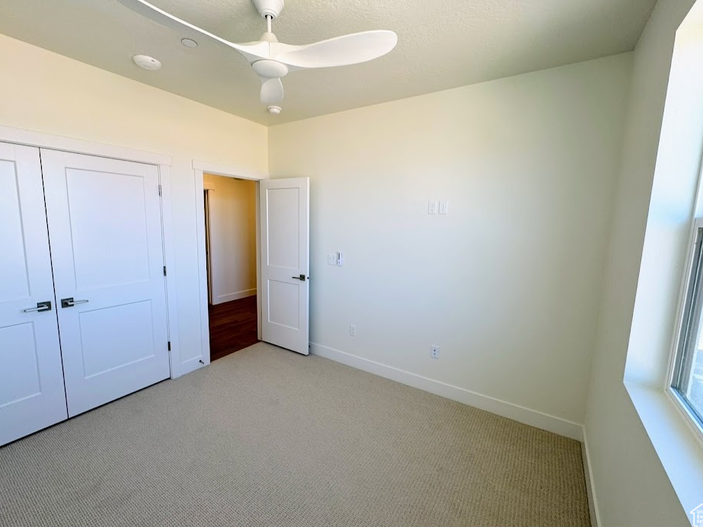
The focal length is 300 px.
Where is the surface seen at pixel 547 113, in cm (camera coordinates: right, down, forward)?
(135, -104, 203)

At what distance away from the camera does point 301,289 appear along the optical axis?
3.34 m

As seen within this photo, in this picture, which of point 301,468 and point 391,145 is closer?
point 301,468

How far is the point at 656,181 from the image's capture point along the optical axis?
1232mm

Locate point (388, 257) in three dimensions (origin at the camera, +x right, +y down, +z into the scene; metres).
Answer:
(0.35, -0.06, 2.83)

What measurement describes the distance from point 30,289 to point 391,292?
2678 mm

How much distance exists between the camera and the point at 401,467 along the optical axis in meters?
1.88

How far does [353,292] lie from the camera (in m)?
3.11

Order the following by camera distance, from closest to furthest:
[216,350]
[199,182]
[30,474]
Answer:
[30,474]
[199,182]
[216,350]

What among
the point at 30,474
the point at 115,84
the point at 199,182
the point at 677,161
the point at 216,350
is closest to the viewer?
the point at 677,161

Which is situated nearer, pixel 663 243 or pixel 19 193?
pixel 663 243

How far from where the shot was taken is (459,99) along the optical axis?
7.66ft

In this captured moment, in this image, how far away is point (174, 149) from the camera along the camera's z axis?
272 centimetres

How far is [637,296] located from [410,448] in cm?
158

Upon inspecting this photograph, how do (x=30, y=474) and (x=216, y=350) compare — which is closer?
(x=30, y=474)

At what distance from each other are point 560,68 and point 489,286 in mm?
1570

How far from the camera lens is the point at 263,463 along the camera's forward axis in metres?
1.88

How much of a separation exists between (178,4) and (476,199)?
2.20 m

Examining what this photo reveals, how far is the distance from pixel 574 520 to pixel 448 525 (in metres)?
0.66

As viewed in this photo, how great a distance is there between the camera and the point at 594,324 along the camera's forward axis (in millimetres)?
2017

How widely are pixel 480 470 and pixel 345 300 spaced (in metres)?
1.82

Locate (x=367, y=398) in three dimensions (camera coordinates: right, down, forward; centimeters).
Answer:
(14, 117, 261)

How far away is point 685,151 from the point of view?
3.86 feet
